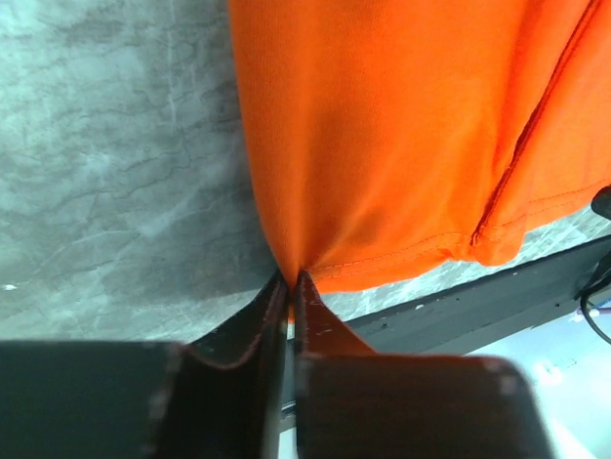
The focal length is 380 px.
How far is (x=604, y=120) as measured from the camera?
161 millimetres

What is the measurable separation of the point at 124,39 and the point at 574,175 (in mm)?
198

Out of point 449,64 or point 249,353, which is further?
point 449,64

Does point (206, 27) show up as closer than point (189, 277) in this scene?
Yes

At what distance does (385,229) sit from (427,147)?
36mm

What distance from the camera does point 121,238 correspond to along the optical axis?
107 mm

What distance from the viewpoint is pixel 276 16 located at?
8.1 centimetres

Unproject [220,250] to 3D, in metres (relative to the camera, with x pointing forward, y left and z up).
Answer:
(0.126, 0.028, -0.007)

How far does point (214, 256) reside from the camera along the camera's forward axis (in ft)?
0.417

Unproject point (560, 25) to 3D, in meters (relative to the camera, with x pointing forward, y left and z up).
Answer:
(0.112, -0.075, 0.060)

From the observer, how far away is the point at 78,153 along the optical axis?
3.39 inches

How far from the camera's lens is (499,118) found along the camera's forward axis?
0.135 m

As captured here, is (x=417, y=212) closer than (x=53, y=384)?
No

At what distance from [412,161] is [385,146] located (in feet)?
0.052

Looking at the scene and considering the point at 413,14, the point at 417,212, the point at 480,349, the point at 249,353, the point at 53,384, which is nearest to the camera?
the point at 53,384

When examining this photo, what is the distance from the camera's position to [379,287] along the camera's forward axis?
19.0 cm

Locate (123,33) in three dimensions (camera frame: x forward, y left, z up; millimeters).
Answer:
(74, 35, 38)

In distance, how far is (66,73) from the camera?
0.074 m

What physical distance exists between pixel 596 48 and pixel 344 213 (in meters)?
0.099

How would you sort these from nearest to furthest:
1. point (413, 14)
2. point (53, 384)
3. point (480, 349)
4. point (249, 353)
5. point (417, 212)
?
point (53, 384) < point (249, 353) < point (413, 14) < point (417, 212) < point (480, 349)

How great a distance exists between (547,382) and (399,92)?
0.829 meters

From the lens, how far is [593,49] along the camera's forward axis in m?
0.125

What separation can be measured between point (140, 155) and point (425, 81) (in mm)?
80
